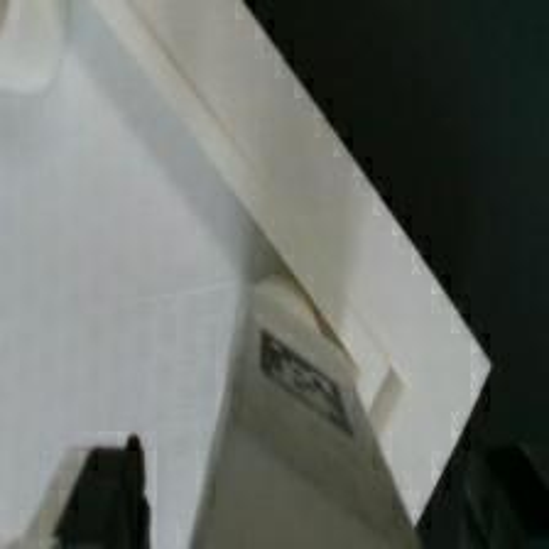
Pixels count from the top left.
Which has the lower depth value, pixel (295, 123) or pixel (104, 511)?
Pixel (104, 511)
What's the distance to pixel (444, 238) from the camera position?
0.145 meters
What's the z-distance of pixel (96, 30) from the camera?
0.139 meters
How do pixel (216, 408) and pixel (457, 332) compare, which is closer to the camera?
Pixel (457, 332)
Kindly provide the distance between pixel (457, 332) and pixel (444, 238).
0.030 meters
